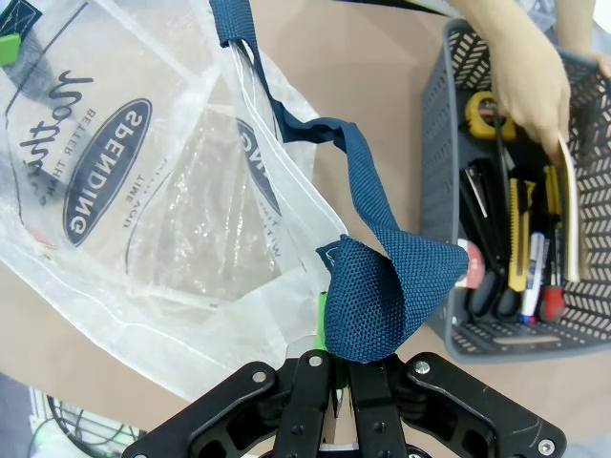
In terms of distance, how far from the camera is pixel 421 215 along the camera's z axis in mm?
366

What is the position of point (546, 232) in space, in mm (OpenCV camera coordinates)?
(284, -5, 352)

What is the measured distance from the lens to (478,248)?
14.40 inches

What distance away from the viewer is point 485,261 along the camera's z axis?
14.31 inches

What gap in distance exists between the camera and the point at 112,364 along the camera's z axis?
1.184 ft

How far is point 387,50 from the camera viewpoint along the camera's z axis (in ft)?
1.295

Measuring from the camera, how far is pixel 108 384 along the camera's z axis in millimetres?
358

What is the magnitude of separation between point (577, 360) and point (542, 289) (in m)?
0.125

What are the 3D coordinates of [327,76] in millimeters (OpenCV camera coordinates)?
(21, -194, 393)

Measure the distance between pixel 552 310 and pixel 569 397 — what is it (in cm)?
13.6

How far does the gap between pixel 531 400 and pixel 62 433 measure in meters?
1.200

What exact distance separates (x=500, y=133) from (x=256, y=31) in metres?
0.335

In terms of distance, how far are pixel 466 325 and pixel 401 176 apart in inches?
7.22

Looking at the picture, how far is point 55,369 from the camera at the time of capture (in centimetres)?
36.3

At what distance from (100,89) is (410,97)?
420 mm

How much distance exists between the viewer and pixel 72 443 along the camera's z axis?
0.738m

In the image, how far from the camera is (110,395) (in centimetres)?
35.6

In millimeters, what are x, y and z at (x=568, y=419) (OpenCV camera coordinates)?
(347, 247, 326)
